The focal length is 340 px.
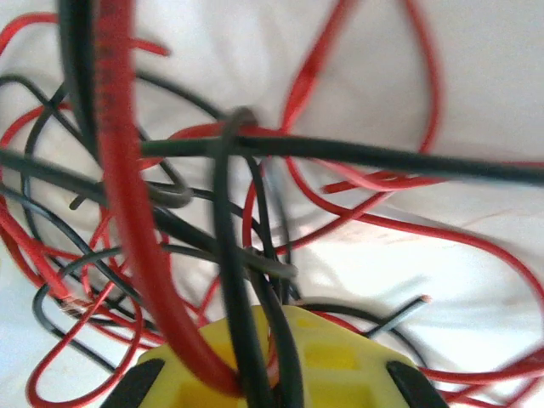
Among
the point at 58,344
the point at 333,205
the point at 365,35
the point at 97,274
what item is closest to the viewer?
the point at 365,35

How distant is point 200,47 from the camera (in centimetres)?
11.0

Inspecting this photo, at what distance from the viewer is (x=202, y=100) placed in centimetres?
11.7

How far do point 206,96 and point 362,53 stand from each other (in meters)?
0.053

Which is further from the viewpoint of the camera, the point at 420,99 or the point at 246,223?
the point at 246,223

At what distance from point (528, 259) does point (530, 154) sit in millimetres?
36

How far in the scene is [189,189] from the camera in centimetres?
13.3

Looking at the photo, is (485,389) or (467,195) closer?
(467,195)

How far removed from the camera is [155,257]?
47mm

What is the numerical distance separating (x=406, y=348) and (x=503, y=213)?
67 millimetres

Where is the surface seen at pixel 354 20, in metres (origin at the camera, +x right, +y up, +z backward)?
(0.024, 0.052, -0.094)

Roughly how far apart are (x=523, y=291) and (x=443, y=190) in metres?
0.046

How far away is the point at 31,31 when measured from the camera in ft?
0.413

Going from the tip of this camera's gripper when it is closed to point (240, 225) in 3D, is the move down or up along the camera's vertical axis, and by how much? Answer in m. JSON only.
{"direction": "up", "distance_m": 0.025}

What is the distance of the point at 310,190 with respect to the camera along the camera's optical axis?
119 mm

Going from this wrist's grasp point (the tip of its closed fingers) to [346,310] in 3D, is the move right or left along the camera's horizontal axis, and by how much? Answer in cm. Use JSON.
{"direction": "right", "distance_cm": 3.0}

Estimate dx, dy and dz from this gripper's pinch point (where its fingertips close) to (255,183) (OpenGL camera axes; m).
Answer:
(-0.007, 0.041, -0.026)

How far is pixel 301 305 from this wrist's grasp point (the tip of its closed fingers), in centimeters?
5.1

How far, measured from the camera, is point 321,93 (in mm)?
105

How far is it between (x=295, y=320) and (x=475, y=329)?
84 mm

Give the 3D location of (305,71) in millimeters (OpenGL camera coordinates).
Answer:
(11, 41, -102)

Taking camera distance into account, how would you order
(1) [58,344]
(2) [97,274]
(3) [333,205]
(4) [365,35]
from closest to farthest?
(4) [365,35], (3) [333,205], (2) [97,274], (1) [58,344]

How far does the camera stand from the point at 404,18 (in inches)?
3.57

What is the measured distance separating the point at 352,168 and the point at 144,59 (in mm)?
82

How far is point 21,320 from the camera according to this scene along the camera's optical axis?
0.217 metres

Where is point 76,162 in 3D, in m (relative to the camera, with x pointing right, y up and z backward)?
(-0.085, 0.018, -0.146)
